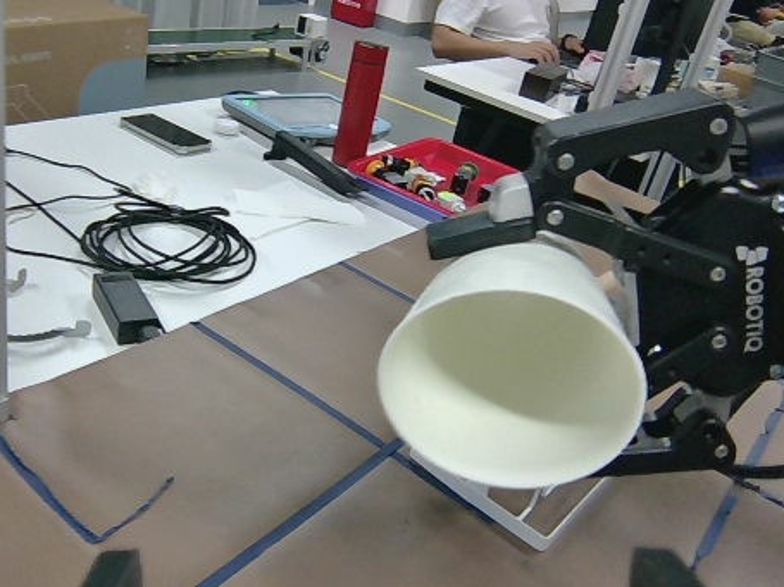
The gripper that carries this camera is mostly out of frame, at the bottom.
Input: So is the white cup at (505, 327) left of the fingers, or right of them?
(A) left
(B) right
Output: B
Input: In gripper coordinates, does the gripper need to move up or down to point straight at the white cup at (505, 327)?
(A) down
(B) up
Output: B
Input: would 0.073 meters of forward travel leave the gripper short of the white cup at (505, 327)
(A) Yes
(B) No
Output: A
